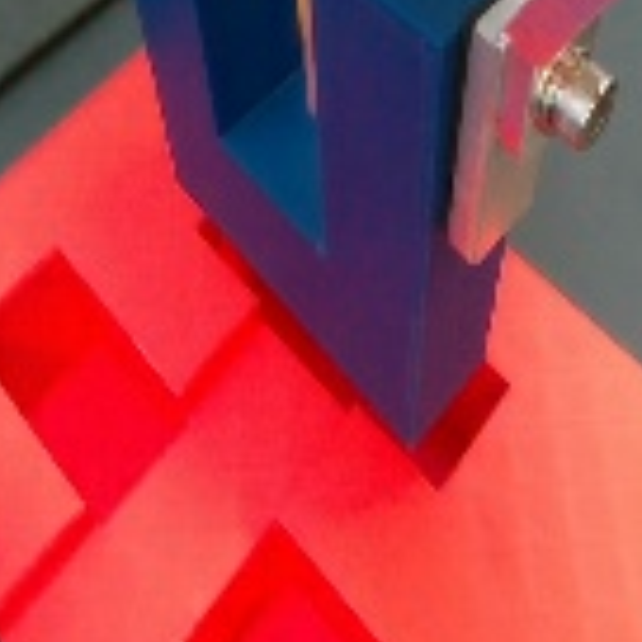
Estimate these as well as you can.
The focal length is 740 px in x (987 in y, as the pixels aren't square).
1. Tell me how far into the scene the spot at pixel (77,526) sits, measured from the camera.
8.6 inches.
2. Range to the spot at pixel (582,531)?
7.8 inches.
3. Estimate depth: the spot at pixel (271,441).
8.9 inches.
4. How far away does the spot at pixel (158,554) sit from the point where this was shot?
8.4 inches.
5. how much deeper in the frame is the spot at pixel (129,181) than the spot at pixel (384,101)
5.1 inches.
6. How far is the spot at pixel (521,73) from me, looking through this camera?
4.2 inches.
7. What's the as-the-crow-flies distance from the spot at pixel (521,73) to the spot at pixel (384,101)?
1.1 inches.
8. What's the spatial distance between the spot at pixel (271,441) and the spot at pixel (158,554)?
1.6 inches.
